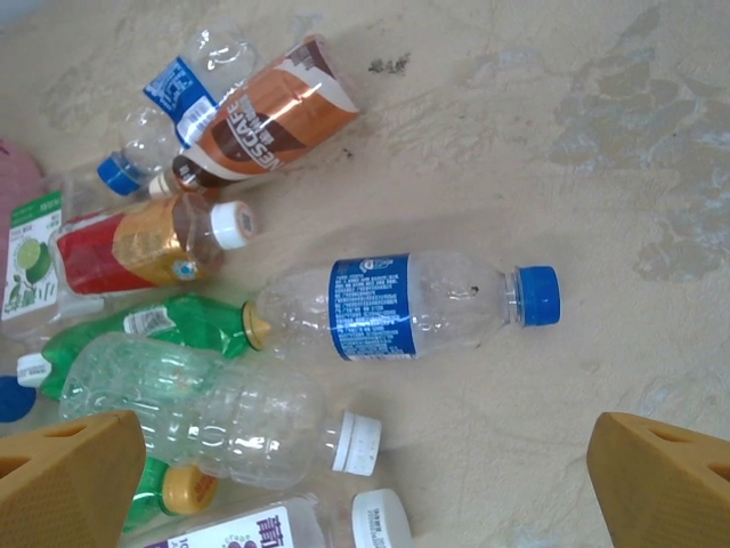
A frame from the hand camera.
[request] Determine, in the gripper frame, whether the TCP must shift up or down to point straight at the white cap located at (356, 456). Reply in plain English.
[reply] In the end effector's frame, the vertical direction toward the white cap located at (356, 456) is down.
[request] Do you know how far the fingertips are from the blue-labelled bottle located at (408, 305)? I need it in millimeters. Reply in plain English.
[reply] The separation between the fingertips and the blue-labelled bottle located at (408, 305) measures 128 mm.
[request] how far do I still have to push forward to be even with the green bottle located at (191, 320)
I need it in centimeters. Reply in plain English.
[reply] The along-axis distance from the fingertips to the green bottle located at (191, 320) works out to 16.8 cm.
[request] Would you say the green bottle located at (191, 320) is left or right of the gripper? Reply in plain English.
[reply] The green bottle located at (191, 320) is positioned to the gripper's left.
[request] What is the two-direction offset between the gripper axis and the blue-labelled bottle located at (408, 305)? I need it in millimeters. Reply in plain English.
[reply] The alignment correction needed for the blue-labelled bottle located at (408, 305) in the tool frame is 20 mm to the right and 41 mm down.
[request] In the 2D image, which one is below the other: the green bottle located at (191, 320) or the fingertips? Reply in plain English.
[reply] The fingertips appear below the green bottle located at (191, 320) in the 2D image.
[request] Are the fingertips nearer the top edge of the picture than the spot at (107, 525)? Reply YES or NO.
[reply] YES.
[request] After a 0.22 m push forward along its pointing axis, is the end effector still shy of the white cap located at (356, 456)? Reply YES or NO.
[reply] NO
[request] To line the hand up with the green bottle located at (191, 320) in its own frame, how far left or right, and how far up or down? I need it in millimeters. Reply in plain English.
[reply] The alignment correction needed for the green bottle located at (191, 320) in the gripper frame is 111 mm to the left and 82 mm down.
